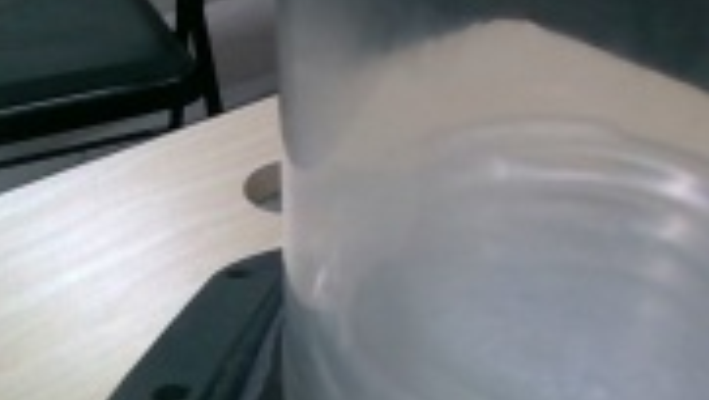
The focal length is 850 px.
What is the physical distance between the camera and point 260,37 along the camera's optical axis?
169.7 cm

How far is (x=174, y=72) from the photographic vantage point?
1.063 meters

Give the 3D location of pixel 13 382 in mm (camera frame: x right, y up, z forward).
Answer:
(-119, -65, 318)

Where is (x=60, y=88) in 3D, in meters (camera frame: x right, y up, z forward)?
(-0.320, 0.122, 1.005)

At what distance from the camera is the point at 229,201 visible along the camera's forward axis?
1.346 feet

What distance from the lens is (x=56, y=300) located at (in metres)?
0.355

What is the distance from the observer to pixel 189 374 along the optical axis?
7.6cm

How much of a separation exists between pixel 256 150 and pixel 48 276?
0.125 meters

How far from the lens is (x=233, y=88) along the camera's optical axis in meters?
1.612

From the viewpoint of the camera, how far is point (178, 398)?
7.5cm

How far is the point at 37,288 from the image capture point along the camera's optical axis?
1.183 feet

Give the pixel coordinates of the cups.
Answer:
(589, 268)
